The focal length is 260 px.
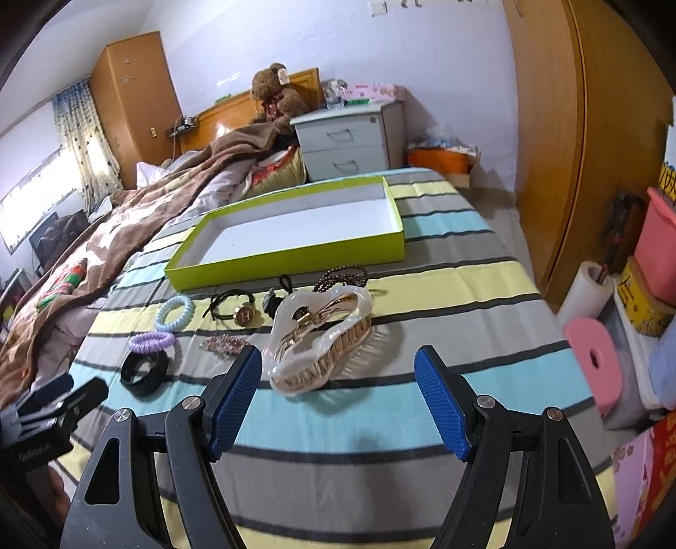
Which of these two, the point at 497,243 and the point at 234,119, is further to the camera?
the point at 234,119

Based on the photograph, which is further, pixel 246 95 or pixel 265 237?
pixel 246 95

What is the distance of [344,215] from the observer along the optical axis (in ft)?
1.08

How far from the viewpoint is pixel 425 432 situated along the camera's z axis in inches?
4.99

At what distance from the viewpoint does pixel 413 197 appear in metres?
0.33

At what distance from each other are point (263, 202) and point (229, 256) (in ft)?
0.34

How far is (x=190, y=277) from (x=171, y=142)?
7.399 ft

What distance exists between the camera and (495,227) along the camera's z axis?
1053mm

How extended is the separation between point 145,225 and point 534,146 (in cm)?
140.6

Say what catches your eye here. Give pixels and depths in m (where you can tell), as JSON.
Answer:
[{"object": "black band", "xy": [145, 372]}, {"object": "sparkly pink clip", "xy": [226, 344], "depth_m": 0.202}, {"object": "purple coil tie", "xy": [152, 341]}, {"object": "lime-green tray", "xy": [296, 252], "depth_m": 0.235}, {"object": "blue coil hair tie", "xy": [174, 313]}]

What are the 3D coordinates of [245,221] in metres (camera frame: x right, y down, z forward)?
(-0.140, -0.095, 0.375)

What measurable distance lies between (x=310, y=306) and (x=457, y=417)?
0.13 meters

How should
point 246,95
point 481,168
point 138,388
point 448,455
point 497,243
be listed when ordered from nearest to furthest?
point 448,455, point 138,388, point 497,243, point 481,168, point 246,95

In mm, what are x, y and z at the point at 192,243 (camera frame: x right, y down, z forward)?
(-203, -56, 325)

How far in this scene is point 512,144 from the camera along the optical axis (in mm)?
968

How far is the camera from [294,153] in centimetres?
107.2

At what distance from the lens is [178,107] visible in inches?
62.69

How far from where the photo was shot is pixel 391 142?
3.103 ft
